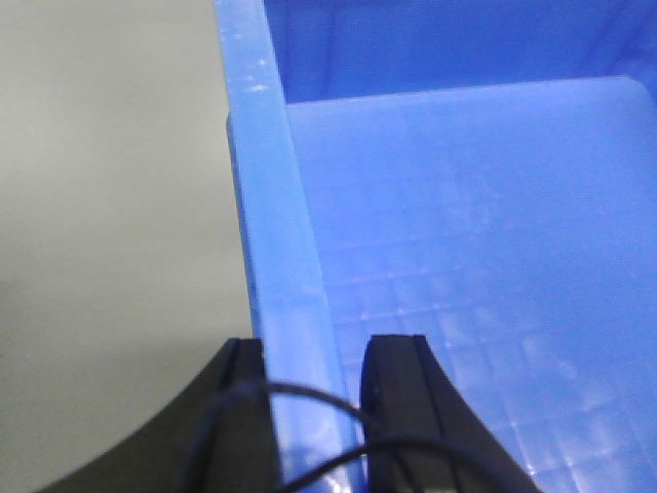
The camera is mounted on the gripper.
Tell me which of the point at column 482, row 126 and the point at column 361, row 382 is more distant from the lens.
Answer:
The point at column 482, row 126
Range to the point at column 534, row 305? No need to be exact. Write numbers in words.
Answer:
Thirty centimetres
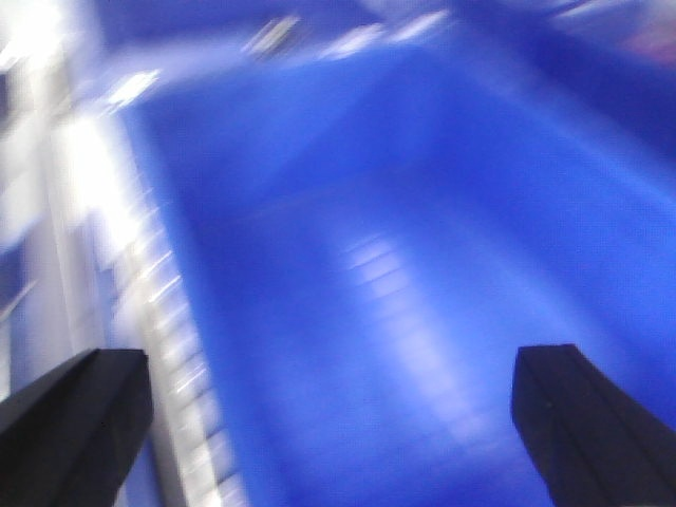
Tell me which of the point at column 665, row 130 and the point at column 573, row 382 is more distant from the lens.
Answer:
The point at column 665, row 130
Range to the point at column 550, row 363? No need to be exact. Write numbers in words.
Answer:
Ten centimetres
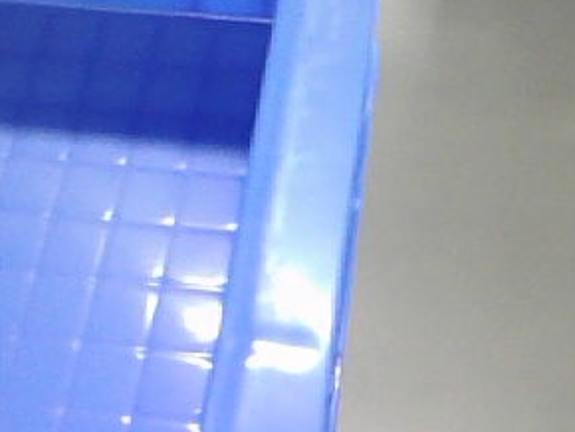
Tell me which of the point at column 548, row 304 and the point at column 68, row 66 is more distant from the lens.
Answer:
The point at column 548, row 304
Range to the point at column 48, row 341? No need to be exact. Write numbers in words.
Answer:
Twenty-nine centimetres
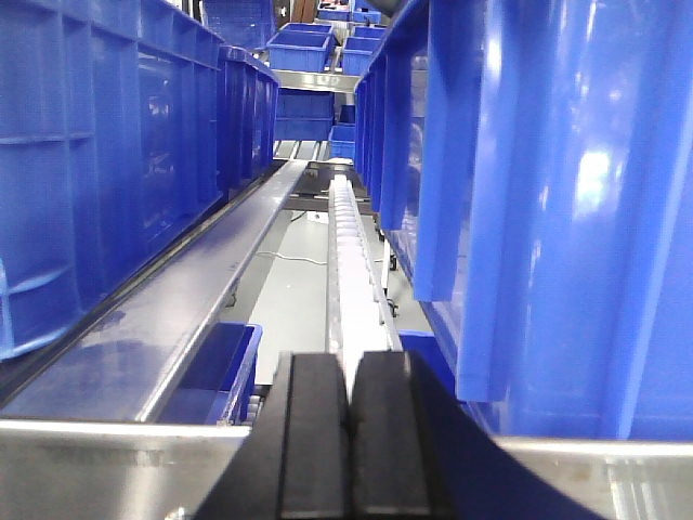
Tell me which of the point at column 681, row 78 and the point at column 118, row 79 is more distant from the lens.
Answer:
The point at column 118, row 79
Range to the point at column 474, row 407? No need to be exact. Write numbers in words.
Answer:
Twenty-two centimetres
